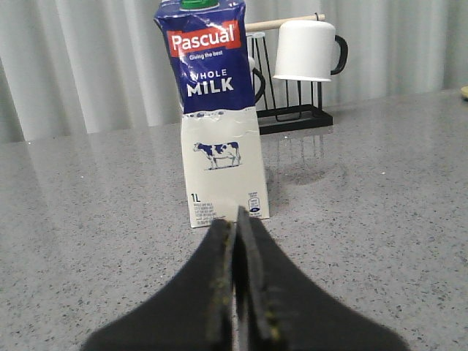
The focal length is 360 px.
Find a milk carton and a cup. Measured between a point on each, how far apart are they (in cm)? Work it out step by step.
Milk carton: pixel (203, 31), depth ≈ 27.5 cm
Cup: pixel (306, 42), depth ≈ 54.0 cm
Offset across the image ≈ 15.2 cm
Depth offset = 54.0 − 27.5 = 26.5 cm
Distance = √(offset across the image² + depth offset²) = √(15.2² + 26.5²) = 30.5 cm
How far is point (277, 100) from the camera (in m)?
0.75
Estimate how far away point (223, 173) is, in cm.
31.3
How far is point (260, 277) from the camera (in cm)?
7.7
